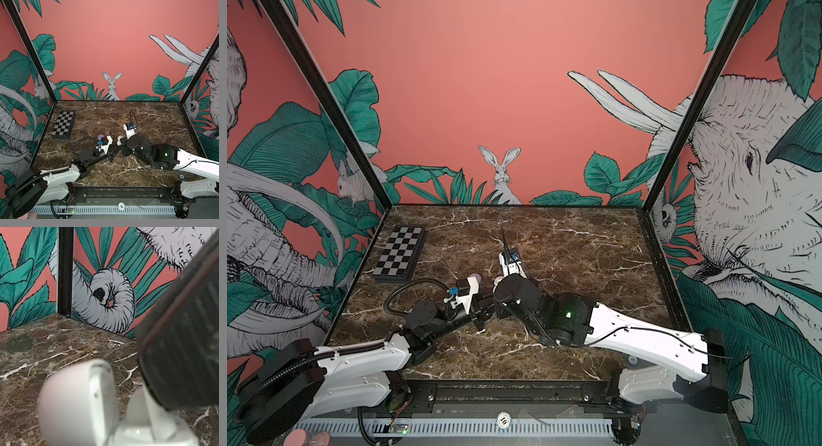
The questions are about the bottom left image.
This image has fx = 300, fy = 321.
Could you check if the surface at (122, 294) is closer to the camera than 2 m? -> Yes
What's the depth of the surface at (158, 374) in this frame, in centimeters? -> 6.5 cm
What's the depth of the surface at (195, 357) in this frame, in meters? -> 0.062 m
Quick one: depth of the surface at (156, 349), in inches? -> 2.5 in
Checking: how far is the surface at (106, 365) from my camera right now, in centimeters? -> 8.6 cm
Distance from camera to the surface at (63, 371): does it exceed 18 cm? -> No
